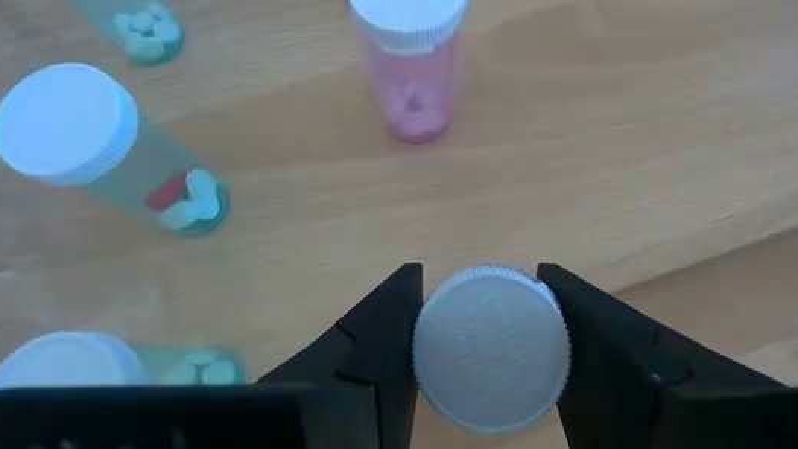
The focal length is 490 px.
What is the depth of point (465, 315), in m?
0.082
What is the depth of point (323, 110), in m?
0.171
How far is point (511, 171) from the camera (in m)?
0.165
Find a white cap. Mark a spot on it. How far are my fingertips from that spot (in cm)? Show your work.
Where the fingertips would meet: pixel (478, 291), depth ≈ 11.0 cm
White cap: pixel (491, 344), depth ≈ 8.1 cm
Forward = object depth - fingertip depth = 8.1 - 11.0 = -2.9 cm
Right of the fingertips ≈ 0.0 cm
Down from the fingertips ≈ 0.4 cm
Total distance = √(forward² + right² + down²) = √((-2.9)² + 0.0² + 0.4²) = 2.9 cm
